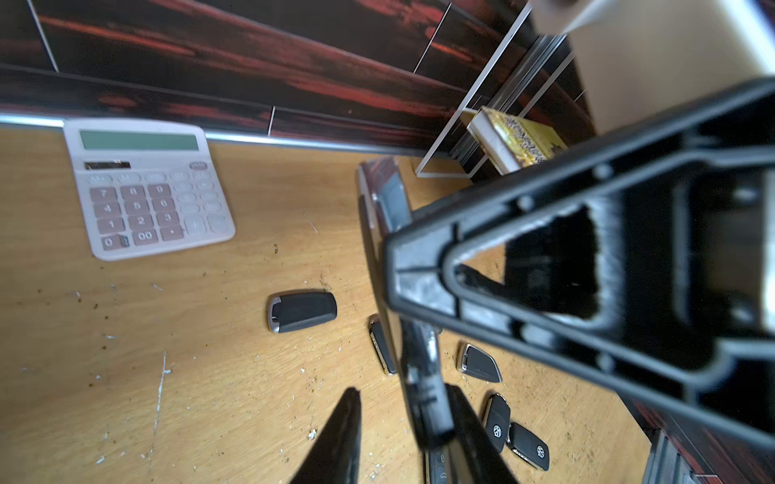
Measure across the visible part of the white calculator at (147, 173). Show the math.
True span ≈ 15.2 cm
Opposite edges: (135, 119), (166, 251)
Apparent span = √((166 − 135)² + (251 − 119)²) = 136 px
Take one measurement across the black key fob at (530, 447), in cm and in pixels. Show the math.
True span ≈ 7.0 cm
Opposite edges: (508, 432), (549, 461)
Apparent span = √((549 − 508)² + (461 − 432)²) = 50 px
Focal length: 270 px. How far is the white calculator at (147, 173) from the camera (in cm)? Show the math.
Depth = focal length × true span / apparent span = 270 × 15.2 / 136 = 30.2 cm
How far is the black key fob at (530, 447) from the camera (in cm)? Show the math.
Depth = focal length × true span / apparent span = 270 × 7.0 / 50 = 37.8 cm
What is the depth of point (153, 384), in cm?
23.2
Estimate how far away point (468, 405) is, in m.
0.084
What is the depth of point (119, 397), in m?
0.219
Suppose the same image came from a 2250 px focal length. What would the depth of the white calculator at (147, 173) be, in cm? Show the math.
Depth = focal length × true span / apparent span = 2250 × 15.2 / 136 = 251.5 cm
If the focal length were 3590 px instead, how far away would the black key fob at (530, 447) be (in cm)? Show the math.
Depth = focal length × true span / apparent span = 3590 × 7.0 / 50 = 502.6 cm
